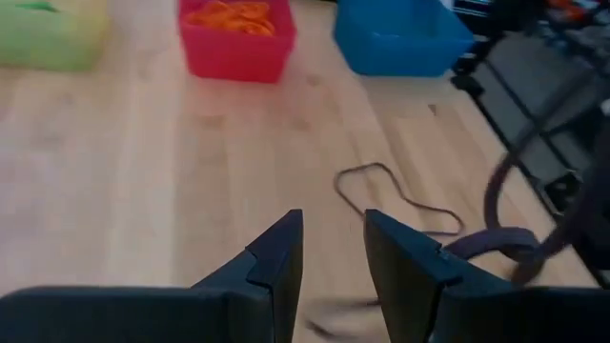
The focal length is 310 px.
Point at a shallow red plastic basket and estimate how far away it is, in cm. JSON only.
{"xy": [238, 56], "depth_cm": 33.9}
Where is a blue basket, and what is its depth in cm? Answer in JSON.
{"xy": [401, 37], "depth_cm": 39.6}
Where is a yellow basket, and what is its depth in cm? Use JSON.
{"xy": [53, 30], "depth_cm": 27.9}
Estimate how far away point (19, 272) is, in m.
0.207
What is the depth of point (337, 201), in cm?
30.5
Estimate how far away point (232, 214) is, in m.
0.269
